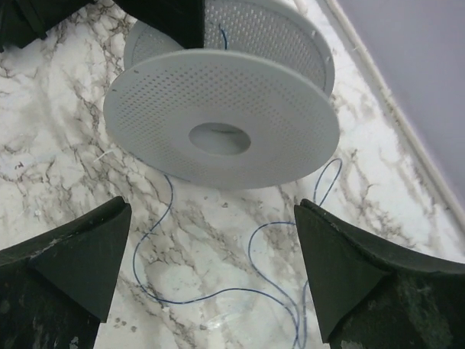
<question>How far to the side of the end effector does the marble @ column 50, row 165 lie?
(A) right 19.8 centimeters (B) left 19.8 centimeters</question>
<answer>(B) left 19.8 centimeters</answer>
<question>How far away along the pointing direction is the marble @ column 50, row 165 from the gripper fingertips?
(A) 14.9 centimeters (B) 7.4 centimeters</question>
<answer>(A) 14.9 centimeters</answer>
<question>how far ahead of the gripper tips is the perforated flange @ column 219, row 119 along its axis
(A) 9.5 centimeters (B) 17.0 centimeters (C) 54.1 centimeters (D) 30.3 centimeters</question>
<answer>(A) 9.5 centimeters</answer>
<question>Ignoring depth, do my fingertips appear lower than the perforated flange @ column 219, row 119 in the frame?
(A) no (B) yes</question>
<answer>(B) yes</answer>
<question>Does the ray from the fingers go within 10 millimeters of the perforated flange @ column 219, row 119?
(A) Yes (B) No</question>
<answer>(B) No</answer>
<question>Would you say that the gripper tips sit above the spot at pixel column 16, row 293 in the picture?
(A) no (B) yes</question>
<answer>(B) yes</answer>
